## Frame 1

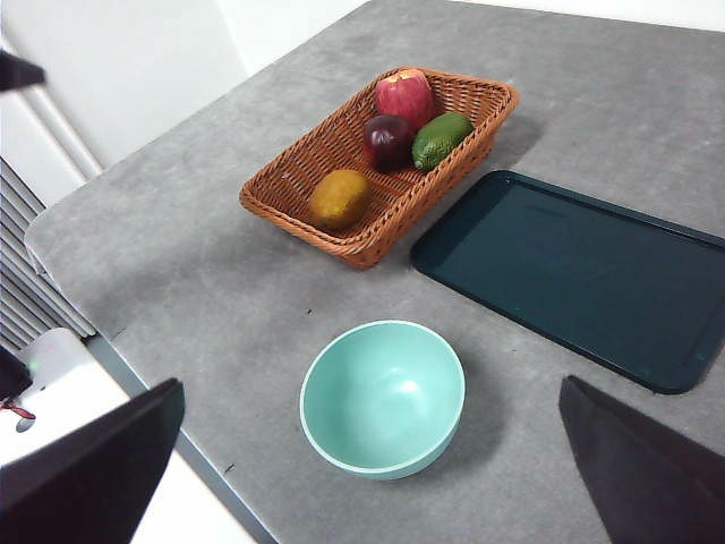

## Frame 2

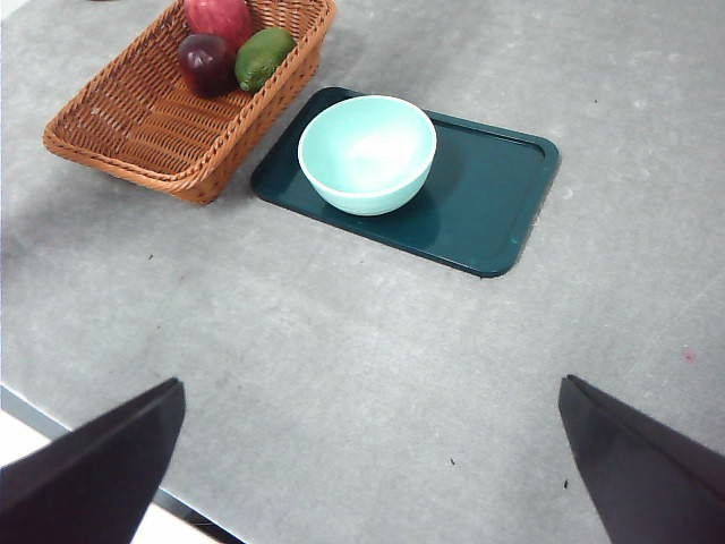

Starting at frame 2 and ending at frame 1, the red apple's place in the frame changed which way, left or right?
right

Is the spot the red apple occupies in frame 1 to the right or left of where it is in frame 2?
right

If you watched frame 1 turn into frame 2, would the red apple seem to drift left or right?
left

